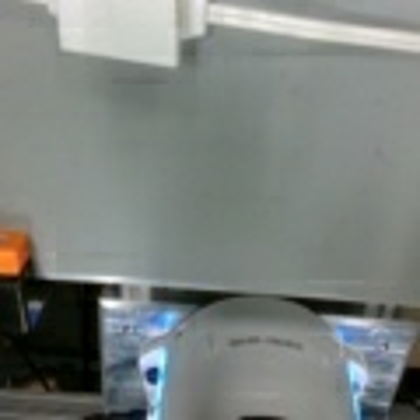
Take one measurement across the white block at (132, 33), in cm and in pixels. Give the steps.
True size ~ 4.1 cm
Opposite edges: (61, 33), (176, 33)
Apparent size = 176 - 61 = 115 px
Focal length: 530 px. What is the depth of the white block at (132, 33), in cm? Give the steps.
Depth = focal length * true size / apparent size = 530 * 4.1 / 115 = 18.9 cm
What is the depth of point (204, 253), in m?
0.27
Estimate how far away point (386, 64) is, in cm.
21.6
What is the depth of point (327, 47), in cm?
21.2
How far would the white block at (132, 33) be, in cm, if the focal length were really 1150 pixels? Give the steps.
Depth = focal length * true size / apparent size = 1150 * 4.1 / 115 = 41.0 cm
